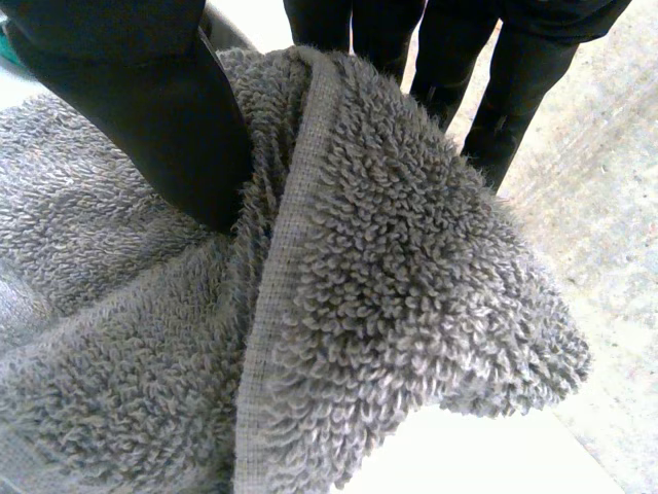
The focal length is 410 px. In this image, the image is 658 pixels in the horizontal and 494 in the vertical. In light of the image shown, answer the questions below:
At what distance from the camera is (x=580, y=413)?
606 millimetres

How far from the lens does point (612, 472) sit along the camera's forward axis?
0.579m

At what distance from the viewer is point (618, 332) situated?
58.1 cm

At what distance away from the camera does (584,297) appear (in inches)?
23.94

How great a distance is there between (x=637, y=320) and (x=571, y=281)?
97mm

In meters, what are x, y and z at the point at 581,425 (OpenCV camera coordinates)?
(0.386, 0.274, 0.604)

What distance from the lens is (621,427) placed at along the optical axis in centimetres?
57.5

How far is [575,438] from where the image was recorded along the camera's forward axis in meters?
0.603

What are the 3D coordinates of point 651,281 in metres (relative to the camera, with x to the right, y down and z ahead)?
(0.454, 0.053, 0.559)

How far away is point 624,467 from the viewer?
0.571m

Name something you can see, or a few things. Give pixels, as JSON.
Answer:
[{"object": "towel", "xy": [391, 310]}]

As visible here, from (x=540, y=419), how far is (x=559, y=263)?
236 millimetres

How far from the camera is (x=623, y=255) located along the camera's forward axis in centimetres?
57.7

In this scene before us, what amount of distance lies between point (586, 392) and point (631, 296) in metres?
0.157
